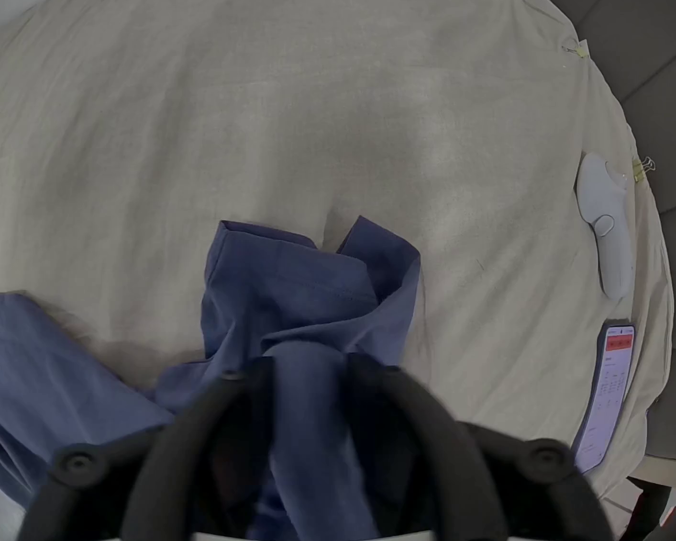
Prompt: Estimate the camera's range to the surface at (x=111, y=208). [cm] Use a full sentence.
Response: In camera coordinates, the surface at (x=111, y=208) has a depth of 13.2cm.

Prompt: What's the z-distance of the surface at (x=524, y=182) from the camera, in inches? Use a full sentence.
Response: The distance from the camera to the surface at (x=524, y=182) is 6.5in.

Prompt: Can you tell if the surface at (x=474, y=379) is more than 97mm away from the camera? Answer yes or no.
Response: yes

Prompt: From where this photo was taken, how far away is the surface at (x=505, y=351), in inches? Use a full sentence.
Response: The surface at (x=505, y=351) appears at a camera distance of 6.2in.

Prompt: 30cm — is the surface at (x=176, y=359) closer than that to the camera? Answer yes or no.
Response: yes

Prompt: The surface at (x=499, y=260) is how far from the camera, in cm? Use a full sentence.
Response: The range from the camera to the surface at (x=499, y=260) is 16.0cm.

